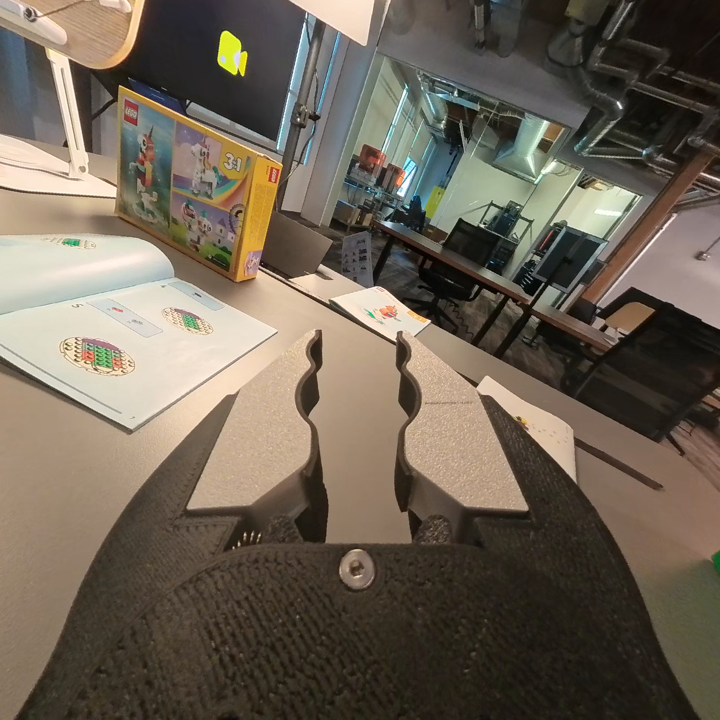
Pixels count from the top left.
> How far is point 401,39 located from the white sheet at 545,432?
5627 mm.
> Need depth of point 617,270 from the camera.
4016 mm.
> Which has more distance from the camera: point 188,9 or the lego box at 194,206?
Point 188,9.
